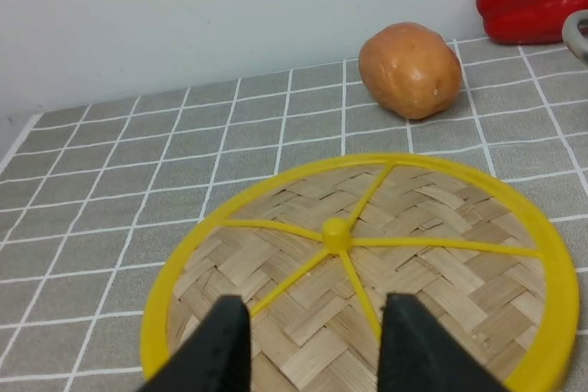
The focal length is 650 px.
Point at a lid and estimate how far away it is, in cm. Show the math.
Position in the image: (412, 229)
Edge pixels: (149, 292), (579, 292)
Span in pixels = 579 - 149 = 430 px
Real span: about 21.7 cm
Distance from the camera = focal length * real span / span in pixels = 650 * 21.7 / 430 = 32.8 cm
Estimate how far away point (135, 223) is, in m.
0.44
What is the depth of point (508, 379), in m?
0.27
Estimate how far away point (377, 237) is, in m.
0.33
